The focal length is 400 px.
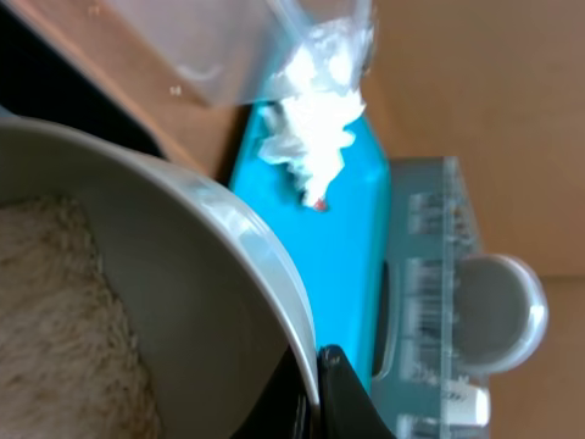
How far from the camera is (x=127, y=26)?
0.22m

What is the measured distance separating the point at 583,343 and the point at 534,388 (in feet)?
0.59

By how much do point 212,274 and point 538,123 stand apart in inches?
27.57

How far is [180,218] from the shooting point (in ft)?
0.36

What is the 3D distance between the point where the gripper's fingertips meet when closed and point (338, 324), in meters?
0.34

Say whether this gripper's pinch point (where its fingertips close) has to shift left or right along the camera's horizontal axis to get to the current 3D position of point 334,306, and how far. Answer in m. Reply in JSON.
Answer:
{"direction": "right", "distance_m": 0.041}

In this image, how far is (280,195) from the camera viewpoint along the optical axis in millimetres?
343

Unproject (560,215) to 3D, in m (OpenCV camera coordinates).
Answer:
(0.592, -0.009, 0.837)

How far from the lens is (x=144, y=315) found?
0.13 m

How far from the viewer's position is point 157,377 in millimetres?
131

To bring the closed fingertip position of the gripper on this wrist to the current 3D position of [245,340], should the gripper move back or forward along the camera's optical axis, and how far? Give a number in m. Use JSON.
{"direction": "forward", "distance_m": 0.023}

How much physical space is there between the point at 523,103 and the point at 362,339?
45.5 cm

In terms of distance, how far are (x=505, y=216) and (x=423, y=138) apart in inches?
12.87

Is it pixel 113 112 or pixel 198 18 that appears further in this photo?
pixel 198 18

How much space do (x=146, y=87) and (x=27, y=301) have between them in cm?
14.9

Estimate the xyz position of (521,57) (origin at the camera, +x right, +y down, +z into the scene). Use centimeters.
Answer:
(32.7, -23.1, 54.5)

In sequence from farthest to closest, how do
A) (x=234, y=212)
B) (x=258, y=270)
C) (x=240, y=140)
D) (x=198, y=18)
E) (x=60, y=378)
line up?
(x=240, y=140) → (x=198, y=18) → (x=60, y=378) → (x=234, y=212) → (x=258, y=270)

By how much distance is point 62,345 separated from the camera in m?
0.12

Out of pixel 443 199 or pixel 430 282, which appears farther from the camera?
pixel 443 199

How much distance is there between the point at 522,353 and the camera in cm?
53.9

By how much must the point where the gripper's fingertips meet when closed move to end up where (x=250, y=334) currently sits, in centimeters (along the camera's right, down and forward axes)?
(-1.7, 0.0, 2.2)

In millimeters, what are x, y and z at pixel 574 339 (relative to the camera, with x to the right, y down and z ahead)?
(765, 326, 1020)

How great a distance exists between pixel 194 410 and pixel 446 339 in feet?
1.34

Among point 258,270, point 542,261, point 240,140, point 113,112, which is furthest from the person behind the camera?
point 542,261

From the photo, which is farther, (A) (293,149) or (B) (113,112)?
(A) (293,149)

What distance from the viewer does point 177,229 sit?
0.11 meters

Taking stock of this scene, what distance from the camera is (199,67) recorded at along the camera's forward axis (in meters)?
0.26
